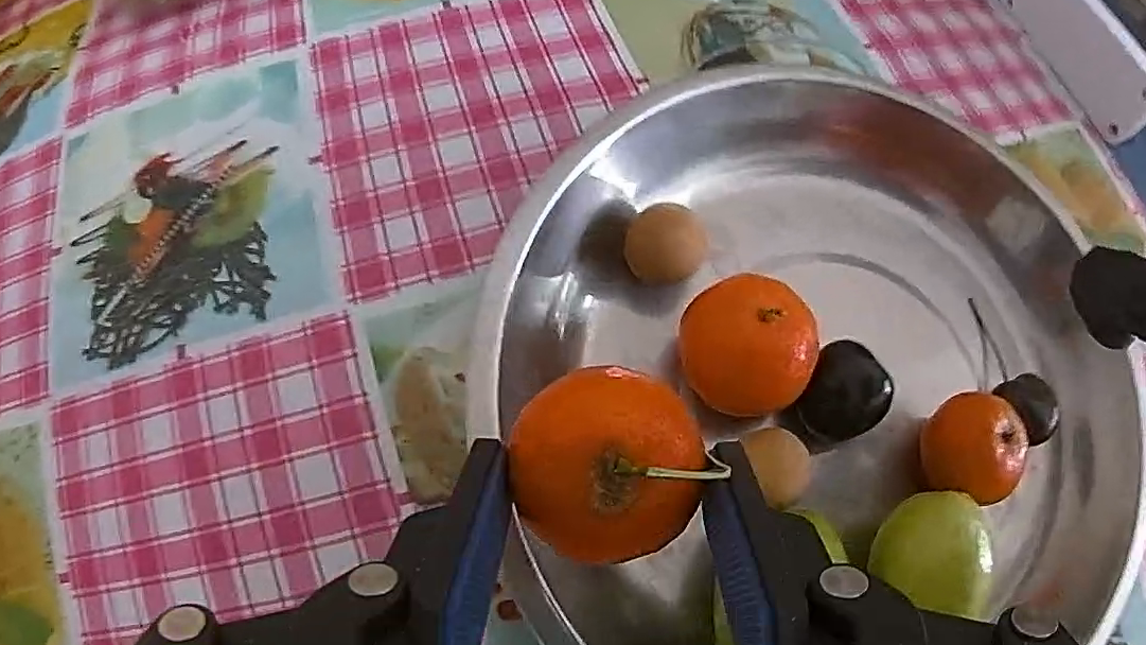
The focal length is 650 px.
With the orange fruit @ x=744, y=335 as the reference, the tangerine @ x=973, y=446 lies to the right in the picture.
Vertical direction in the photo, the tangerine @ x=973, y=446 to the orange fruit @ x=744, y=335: up.
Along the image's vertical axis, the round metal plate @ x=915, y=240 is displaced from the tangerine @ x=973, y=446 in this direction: up.
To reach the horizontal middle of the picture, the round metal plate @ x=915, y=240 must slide left.
